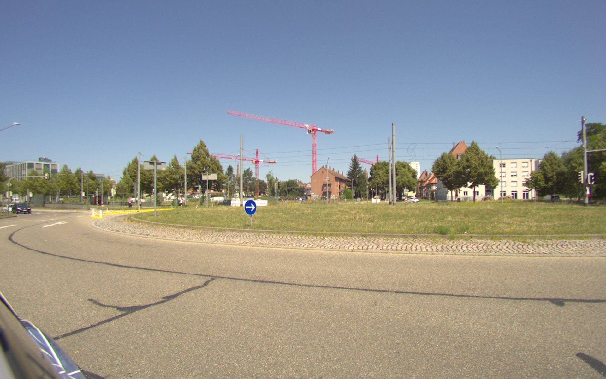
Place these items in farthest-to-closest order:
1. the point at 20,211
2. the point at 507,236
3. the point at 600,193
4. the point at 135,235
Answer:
the point at 600,193
the point at 20,211
the point at 135,235
the point at 507,236

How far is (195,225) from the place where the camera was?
13.5 meters

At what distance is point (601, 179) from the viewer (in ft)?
155

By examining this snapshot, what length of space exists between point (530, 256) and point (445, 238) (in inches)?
89.0

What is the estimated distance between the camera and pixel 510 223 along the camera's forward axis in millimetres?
12236

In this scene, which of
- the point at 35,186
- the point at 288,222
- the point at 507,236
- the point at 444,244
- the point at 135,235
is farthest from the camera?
the point at 35,186

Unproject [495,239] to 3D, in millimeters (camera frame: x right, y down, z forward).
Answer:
(5455, 1386, 8729)

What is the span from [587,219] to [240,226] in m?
14.6

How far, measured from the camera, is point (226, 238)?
33.4 feet

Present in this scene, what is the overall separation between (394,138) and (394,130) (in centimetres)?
85

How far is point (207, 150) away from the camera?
244ft

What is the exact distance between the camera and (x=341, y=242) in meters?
9.01

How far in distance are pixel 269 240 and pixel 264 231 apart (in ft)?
5.24

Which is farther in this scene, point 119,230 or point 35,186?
point 35,186

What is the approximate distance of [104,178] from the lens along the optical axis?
75.4 m

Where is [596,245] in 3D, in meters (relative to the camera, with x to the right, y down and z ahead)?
(7.32, 1.36, 7.73)

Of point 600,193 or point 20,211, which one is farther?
point 600,193

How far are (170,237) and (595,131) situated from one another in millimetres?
71912

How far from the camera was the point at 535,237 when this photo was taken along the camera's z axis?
8.71m

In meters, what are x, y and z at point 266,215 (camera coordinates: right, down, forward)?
(-1.90, 1.54, 18.68)

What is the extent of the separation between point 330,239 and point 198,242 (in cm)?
405

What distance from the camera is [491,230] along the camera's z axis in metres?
9.99
